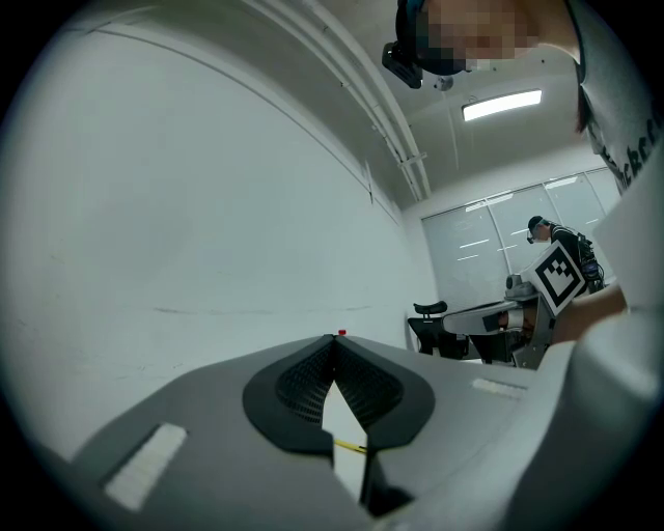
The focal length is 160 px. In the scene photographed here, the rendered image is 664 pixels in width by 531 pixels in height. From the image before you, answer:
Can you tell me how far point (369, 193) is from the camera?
1.416m

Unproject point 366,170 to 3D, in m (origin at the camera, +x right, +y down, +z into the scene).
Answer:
(0.368, -1.040, 1.565)

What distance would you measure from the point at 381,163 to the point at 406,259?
1608mm

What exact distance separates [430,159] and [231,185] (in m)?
3.405

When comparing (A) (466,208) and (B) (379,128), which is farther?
(A) (466,208)

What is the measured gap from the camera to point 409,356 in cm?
7.6

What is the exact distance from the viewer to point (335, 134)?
123.9cm

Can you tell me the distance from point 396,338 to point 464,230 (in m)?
1.946

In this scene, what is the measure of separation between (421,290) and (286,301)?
2.127m

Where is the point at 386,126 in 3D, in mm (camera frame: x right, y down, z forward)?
(519, -1359, 1195)

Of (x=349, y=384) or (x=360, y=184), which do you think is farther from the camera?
(x=360, y=184)

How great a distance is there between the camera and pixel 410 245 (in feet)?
7.566

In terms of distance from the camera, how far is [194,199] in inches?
13.17

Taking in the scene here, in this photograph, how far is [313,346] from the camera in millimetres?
94

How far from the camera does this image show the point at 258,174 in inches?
20.27

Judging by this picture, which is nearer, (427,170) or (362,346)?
(362,346)

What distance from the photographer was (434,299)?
6.427ft
